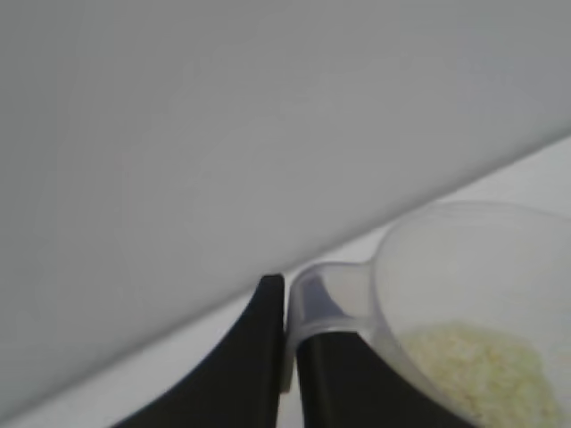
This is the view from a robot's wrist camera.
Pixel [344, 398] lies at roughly 0.068 m from the camera.
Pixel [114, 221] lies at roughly 0.310 m from the camera.
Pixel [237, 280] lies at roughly 0.365 m from the camera.
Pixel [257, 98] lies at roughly 0.308 m from the camera.
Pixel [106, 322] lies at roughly 0.328 m from the camera.
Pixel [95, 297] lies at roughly 0.320 m from the camera.
